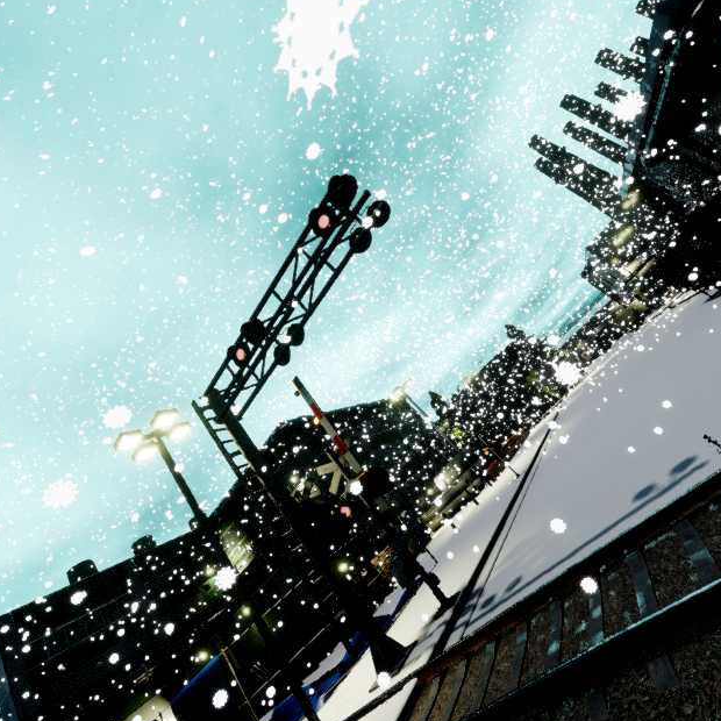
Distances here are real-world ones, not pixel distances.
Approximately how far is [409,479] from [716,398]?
1278 inches

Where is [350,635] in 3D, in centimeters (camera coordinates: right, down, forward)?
(-24, 657, 887)

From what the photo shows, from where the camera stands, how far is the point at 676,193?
101 ft

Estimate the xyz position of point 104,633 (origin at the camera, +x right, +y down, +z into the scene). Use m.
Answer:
(-19.17, 20.35, 27.59)

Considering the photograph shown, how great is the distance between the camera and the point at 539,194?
9467mm

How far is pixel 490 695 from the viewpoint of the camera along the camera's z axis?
503cm

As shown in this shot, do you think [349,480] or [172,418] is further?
[172,418]

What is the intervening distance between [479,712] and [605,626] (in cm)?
179

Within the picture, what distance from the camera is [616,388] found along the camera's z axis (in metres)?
21.7

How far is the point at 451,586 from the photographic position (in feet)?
35.8

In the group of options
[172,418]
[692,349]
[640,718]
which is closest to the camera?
[640,718]

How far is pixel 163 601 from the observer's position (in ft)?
103

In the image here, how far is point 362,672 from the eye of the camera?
34.5 feet

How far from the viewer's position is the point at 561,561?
7.24m

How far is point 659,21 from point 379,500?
78.5 ft

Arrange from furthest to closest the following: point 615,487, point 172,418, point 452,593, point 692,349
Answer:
point 692,349, point 172,418, point 452,593, point 615,487

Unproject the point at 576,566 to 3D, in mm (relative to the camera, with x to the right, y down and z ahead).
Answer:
(3245, 3108, 5619)

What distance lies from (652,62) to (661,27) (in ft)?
7.74

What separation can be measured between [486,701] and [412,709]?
7.35 ft

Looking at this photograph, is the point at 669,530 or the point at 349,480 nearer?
the point at 669,530

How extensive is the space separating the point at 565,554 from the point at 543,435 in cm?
2359

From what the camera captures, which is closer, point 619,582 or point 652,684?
point 652,684

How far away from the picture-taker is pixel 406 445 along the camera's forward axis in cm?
4354
